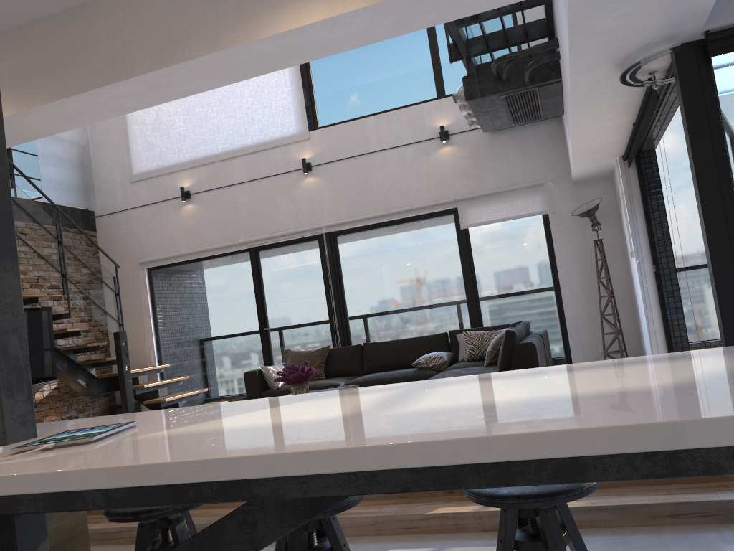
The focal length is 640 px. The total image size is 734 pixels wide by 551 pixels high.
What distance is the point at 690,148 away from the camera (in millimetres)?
3185

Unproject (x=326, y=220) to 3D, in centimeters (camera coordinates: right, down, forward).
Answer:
(-49, -78, 763)

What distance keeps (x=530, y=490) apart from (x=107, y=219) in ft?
27.0

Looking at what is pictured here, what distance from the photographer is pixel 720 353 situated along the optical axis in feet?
4.47

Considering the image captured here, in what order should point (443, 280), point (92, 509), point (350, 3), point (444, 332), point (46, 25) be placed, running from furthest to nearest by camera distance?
point (443, 280) > point (444, 332) > point (46, 25) > point (350, 3) > point (92, 509)

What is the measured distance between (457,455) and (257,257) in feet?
24.0

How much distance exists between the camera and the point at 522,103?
16.7ft

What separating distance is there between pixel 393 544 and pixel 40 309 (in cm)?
480

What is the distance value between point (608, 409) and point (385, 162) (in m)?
6.71

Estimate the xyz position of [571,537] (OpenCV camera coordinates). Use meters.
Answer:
(0.53, 0.65, 1.65)

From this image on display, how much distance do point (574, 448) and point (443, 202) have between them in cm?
648

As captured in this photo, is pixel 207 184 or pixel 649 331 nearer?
pixel 649 331

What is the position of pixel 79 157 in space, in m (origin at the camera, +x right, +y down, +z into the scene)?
(-3.84, -1.71, 8.51)

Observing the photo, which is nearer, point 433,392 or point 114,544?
point 433,392

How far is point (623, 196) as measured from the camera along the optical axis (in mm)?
5756

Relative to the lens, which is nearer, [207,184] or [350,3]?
[350,3]

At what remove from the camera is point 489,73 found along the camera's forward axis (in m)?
4.83

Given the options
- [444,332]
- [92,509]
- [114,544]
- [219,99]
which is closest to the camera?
[92,509]

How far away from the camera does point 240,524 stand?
1349mm

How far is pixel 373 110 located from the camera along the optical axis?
754cm

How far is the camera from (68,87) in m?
3.21

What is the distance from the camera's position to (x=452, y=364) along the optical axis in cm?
670

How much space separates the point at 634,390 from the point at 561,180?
20.1 feet
